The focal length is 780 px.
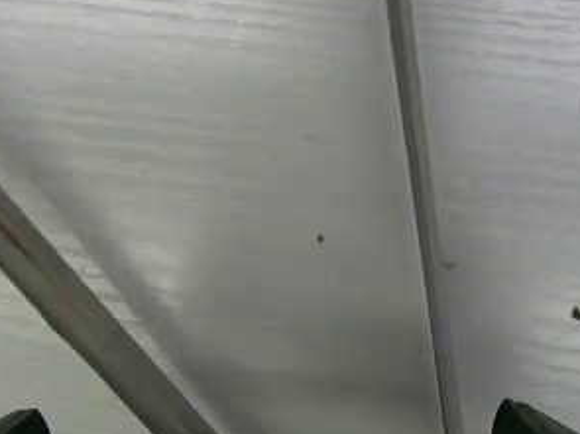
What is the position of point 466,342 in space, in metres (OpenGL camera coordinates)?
(0.044, -0.031, -0.189)

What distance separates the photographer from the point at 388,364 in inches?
7.55

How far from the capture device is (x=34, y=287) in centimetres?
20.0

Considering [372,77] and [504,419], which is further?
[372,77]

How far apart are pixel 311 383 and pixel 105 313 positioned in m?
0.056

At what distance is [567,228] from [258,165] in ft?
0.243

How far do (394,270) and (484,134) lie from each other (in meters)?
0.038

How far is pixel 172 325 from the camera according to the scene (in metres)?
0.197

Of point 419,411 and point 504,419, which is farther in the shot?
point 419,411

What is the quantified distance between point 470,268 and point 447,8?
59 mm

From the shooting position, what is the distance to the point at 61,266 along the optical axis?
198mm

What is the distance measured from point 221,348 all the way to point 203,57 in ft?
0.232

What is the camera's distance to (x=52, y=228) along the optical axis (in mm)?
197

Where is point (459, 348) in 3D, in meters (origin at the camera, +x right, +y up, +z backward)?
(0.042, -0.033, -0.189)

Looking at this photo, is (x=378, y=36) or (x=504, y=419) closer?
(x=504, y=419)

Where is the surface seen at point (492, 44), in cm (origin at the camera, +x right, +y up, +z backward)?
(4.5, 3.8, -17.8)

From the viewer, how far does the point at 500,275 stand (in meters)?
0.185

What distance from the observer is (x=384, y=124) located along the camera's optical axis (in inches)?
7.23

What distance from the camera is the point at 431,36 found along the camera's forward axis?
0.590ft

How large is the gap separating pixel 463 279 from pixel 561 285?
0.076ft

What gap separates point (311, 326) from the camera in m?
0.193
